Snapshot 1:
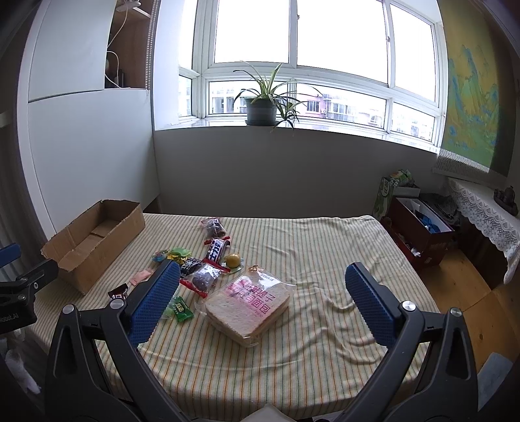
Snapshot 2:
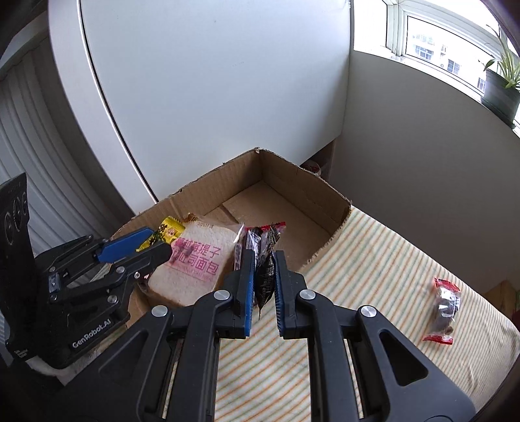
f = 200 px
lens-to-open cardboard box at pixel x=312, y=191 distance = 248mm
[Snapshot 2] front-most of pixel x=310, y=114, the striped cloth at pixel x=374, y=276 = the striped cloth at pixel x=374, y=276
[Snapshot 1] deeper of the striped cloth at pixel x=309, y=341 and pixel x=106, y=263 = pixel x=106, y=263
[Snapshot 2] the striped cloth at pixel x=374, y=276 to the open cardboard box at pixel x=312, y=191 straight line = 133mm
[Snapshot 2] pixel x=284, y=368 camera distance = 150mm
